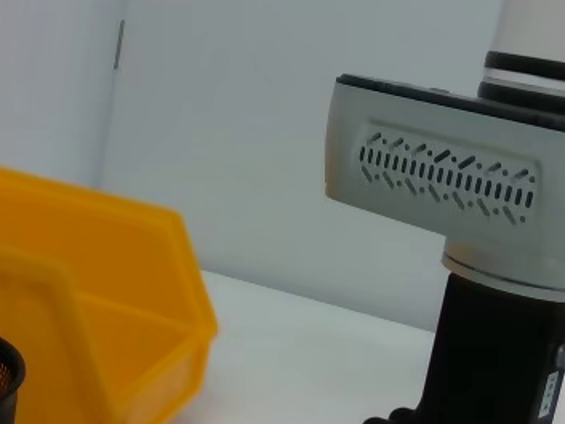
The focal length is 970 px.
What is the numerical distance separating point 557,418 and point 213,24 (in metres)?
0.42

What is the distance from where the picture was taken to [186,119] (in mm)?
861

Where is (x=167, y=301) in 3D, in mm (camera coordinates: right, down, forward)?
(-64, 50, 540)

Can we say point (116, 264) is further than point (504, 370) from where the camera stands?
Yes

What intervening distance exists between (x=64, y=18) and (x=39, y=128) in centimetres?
8.9

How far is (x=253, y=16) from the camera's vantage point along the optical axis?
0.83 m

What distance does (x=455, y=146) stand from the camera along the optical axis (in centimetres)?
33.3

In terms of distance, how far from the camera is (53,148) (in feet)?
2.58

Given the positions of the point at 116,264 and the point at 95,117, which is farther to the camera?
the point at 95,117

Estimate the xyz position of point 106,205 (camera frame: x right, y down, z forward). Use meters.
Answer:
(-0.098, -0.004, 0.540)

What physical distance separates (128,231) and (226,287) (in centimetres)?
28.8

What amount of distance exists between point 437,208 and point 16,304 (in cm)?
19.3

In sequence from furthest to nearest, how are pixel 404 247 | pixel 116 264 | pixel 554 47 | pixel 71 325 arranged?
pixel 404 247, pixel 116 264, pixel 71 325, pixel 554 47

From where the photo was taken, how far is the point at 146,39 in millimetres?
856

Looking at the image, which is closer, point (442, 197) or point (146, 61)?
point (442, 197)

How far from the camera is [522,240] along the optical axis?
0.33m

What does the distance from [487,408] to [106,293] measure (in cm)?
26.1

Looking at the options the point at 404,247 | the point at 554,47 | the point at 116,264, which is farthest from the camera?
the point at 404,247

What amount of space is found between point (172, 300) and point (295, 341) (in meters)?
0.20

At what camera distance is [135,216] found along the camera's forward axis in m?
0.54

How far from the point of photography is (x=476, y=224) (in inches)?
13.21

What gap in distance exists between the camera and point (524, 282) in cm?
33.5

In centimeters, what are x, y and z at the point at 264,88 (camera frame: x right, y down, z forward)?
(-1.5, -10.6, 83.7)
